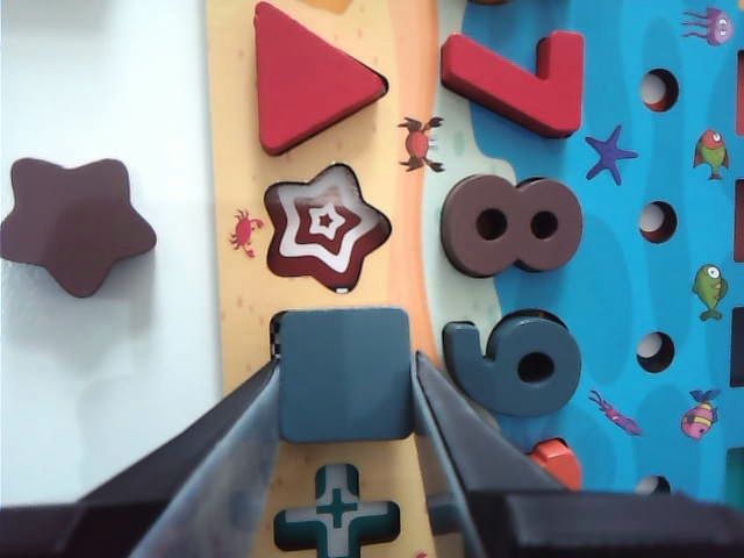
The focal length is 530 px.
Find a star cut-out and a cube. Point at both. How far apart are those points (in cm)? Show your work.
Star cut-out: pixel (328, 224), depth ≈ 14.7 cm
Cube: pixel (345, 373), depth ≈ 12.6 cm
Gap in the image plane ≈ 3.8 cm
Depth gap = 14.7 − 12.6 = 2.1 cm
Total distance = √(gap in the image plane² + depth gap²) = √(3.8² + 2.1²) = 4.3 cm
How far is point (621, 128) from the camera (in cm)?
15.2
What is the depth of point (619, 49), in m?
0.150
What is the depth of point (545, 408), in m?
0.149
